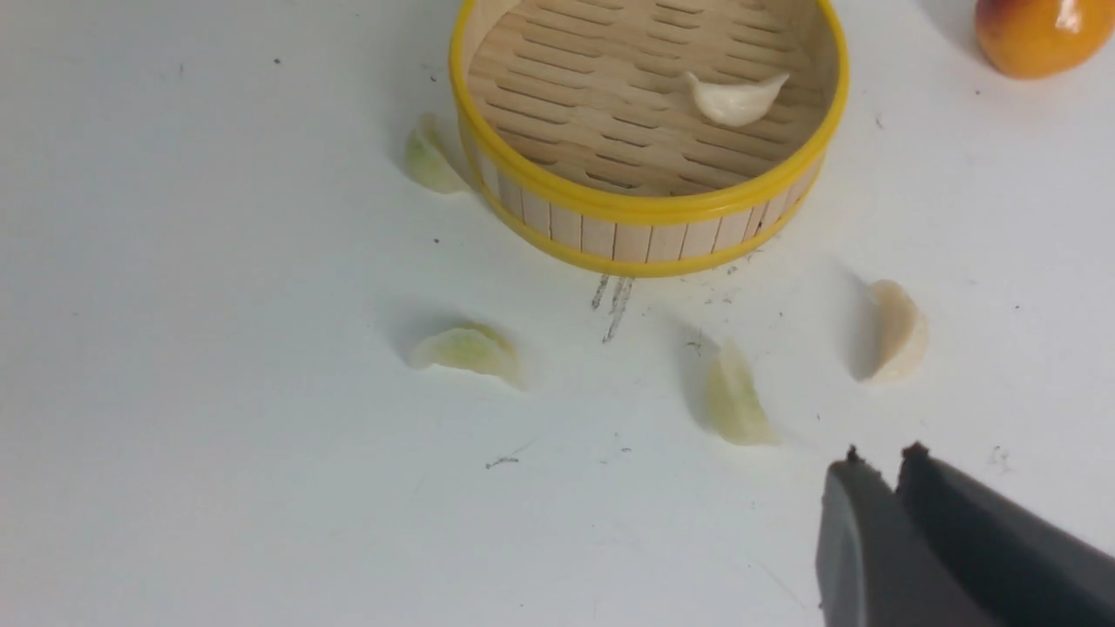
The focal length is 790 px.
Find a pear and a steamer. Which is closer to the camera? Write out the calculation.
Pear: pixel (1037, 30), depth ≈ 47.2 cm
Steamer: pixel (645, 209), depth ≈ 39.5 cm
Depths: 39.5 < 47.2
Closer to the camera: steamer
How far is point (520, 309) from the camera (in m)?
0.44
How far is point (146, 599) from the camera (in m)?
0.37
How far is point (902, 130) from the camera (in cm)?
49.7
